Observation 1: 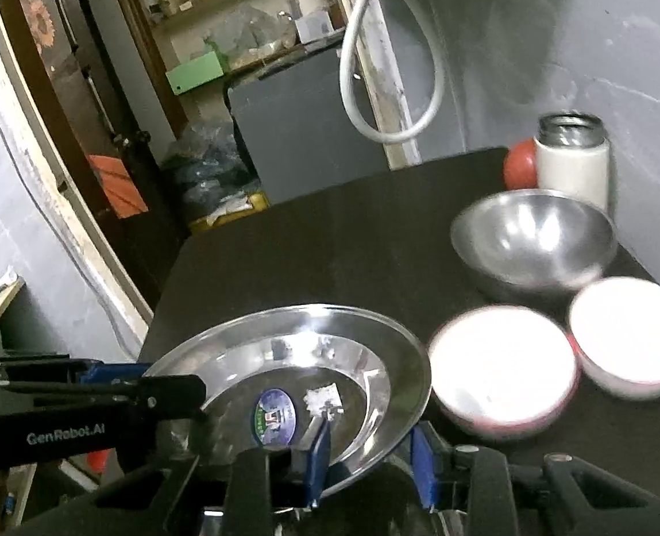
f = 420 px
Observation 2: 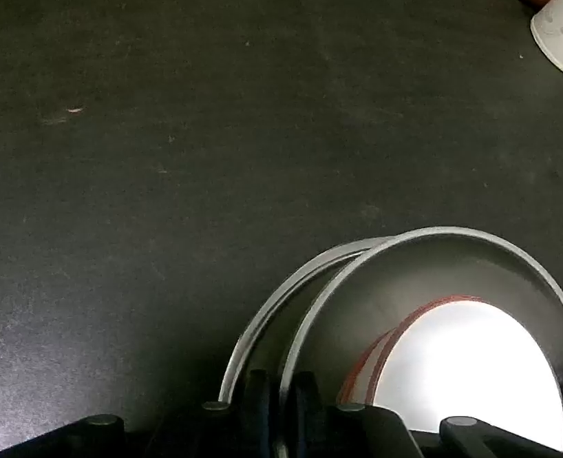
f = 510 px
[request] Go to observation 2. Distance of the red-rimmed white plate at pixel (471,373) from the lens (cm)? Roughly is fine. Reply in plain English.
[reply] The red-rimmed white plate at pixel (471,373) has a depth from the camera of 15 centimeters.
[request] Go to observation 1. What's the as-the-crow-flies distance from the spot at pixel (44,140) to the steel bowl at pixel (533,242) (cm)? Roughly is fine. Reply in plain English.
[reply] Going straight from the spot at pixel (44,140) to the steel bowl at pixel (533,242) covers 96 centimeters.
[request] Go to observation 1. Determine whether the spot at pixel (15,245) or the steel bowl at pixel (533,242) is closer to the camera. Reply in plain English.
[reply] When the spot at pixel (15,245) and the steel bowl at pixel (533,242) are compared by distance to the camera, the closer is the steel bowl at pixel (533,242).
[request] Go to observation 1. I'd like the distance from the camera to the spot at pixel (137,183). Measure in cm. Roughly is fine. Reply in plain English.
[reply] From where the picture was taken, the spot at pixel (137,183) is about 151 centimeters away.
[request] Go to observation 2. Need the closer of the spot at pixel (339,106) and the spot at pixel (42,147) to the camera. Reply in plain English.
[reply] Of the spot at pixel (339,106) and the spot at pixel (42,147), the shallower in depth is the spot at pixel (42,147).
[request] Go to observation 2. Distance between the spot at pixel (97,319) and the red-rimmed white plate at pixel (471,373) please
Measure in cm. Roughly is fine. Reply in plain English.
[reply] As the crow flies, the spot at pixel (97,319) to the red-rimmed white plate at pixel (471,373) is 14 centimeters.
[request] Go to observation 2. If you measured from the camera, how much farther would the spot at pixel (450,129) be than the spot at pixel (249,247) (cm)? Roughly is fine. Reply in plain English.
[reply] Depth-wise, the spot at pixel (450,129) exceeds the spot at pixel (249,247) by 7 centimeters.
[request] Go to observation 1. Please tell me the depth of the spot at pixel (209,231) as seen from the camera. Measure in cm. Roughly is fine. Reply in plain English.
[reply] The spot at pixel (209,231) has a depth from the camera of 61 centimeters.
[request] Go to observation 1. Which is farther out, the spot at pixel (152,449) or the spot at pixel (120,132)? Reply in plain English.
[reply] For the spot at pixel (152,449) versus the spot at pixel (120,132), the deeper object is the spot at pixel (120,132).
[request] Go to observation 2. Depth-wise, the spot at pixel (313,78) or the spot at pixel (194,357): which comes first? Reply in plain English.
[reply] For the spot at pixel (313,78) versus the spot at pixel (194,357), closer to the camera is the spot at pixel (194,357).
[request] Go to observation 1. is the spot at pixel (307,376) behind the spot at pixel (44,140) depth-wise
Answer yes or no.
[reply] no
